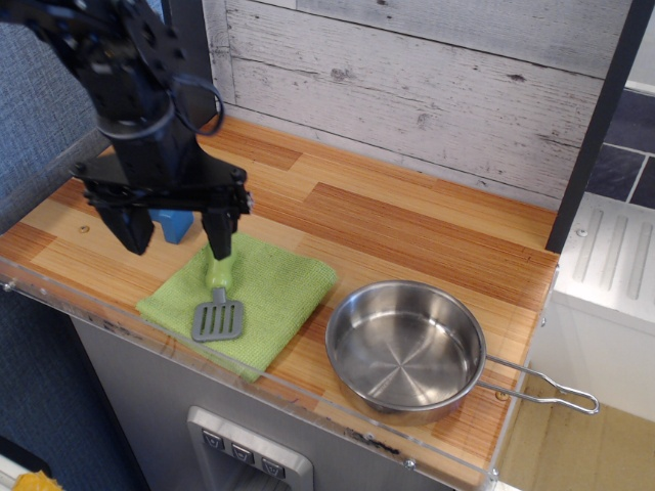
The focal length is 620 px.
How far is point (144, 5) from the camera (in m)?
0.28
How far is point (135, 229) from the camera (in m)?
0.39
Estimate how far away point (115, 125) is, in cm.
31.3
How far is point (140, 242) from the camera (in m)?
0.40
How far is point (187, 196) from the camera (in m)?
0.37
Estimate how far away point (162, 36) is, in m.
0.30
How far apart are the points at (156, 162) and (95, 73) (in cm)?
5.8
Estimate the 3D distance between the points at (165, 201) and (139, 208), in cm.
2.0
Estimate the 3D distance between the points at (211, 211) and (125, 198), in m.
0.06
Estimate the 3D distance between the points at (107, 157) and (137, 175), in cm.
3.6
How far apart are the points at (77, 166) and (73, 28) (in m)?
0.13
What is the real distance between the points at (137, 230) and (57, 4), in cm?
18.6
